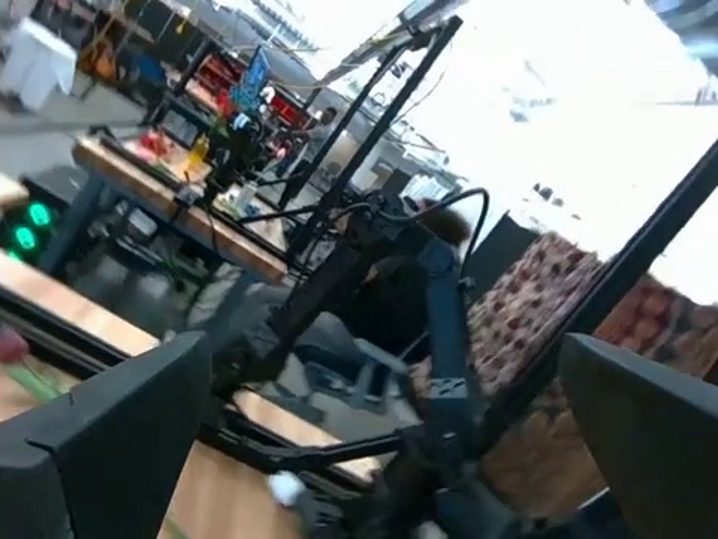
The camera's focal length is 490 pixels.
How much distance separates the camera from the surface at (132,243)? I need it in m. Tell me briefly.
2.5 m or so.

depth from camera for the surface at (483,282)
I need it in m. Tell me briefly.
3.9 m or so.

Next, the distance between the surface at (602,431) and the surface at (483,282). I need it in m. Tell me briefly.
Around 3.9 m, point to point.

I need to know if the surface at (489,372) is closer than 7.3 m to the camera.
Yes.

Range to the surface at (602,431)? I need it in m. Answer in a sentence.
The camera is 0.1 m from the surface at (602,431).

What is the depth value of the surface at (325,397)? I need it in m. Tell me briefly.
2.2 m, roughly.

